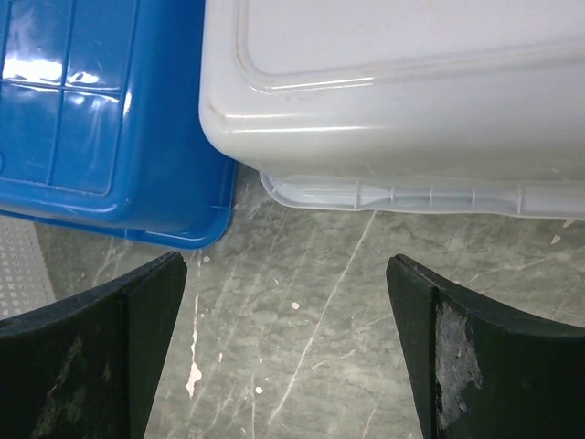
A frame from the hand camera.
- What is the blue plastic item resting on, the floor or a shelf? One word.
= Floor
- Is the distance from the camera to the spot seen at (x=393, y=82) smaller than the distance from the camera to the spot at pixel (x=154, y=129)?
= Yes
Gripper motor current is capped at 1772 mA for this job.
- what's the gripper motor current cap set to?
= The gripper motor current cap is 1772 mA.
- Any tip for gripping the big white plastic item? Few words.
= Grip the rim, avoid slick curved faces
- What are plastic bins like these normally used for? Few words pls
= Storing and carrying items
